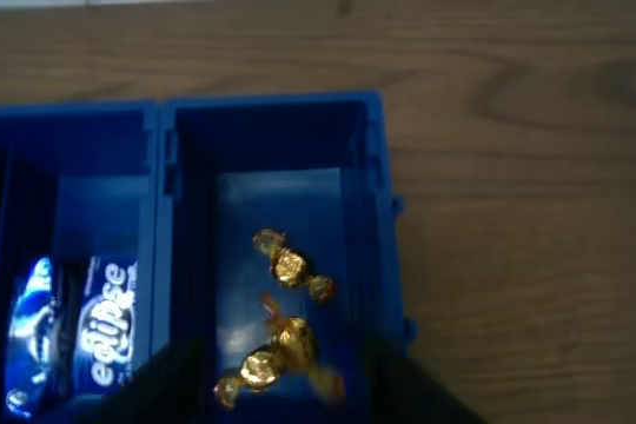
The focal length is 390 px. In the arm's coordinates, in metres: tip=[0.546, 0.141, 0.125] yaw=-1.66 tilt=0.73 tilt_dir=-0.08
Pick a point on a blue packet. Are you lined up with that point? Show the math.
Blue packet: pixel (90, 324)
Going straight down, the gripper lands at: (289, 320)
Offset right in the image ≈ -0.102 m
Offset up in the image ≈ -0.005 m
Image right, in the arm's axes = (cos(yaw), sin(yaw)) = (cos(-1.66), sin(-1.66)) = (-0.089, -0.996)
Image up, in the arm's axes = (-sin(yaw), cos(yaw)) = (0.996, -0.089)
Move = offset right * image right + offset up * image up = -0.102 * (-0.089, -0.996) + (-0.005) * (0.996, -0.089) = (0.004, 0.102) m
Goal = tip + move = (0.546, 0.141) + (0.004, 0.102) = (0.550, 0.243) m
Length of the move = sqrt(0.004^2 + 0.102^2) = 0.102 m
Lined up (within 0.02 m)? 0.102 >= 0.02, so no
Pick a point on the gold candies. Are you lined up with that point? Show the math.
Gold candies: pixel (289, 270)
Going straight down, the gripper lands at: (289, 320)
Offset right in the image ≈ -0.001 m
Offset up in the image ≈ 0.028 m
Image right, in the arm's axes = (cos(yaw), sin(yaw)) = (cos(-1.66), sin(-1.66)) = (-0.089, -0.996)
Image up, in the arm's axes = (-sin(yaw), cos(yaw)) = (0.996, -0.089)
Move = offset right * image right + offset up * image up = -0.001 * (-0.089, -0.996) + 0.028 * (0.996, -0.089) = (0.028, -0.001) m
Goal = tip + move = (0.546, 0.141) + (0.028, -0.001) = (0.574, 0.140) m
Length of the move = sqrt(0.028^2 + (-0.001)^2) = 0.028 m
Lined up (within 0.02 m)? 0.028 >= 0.02, so no
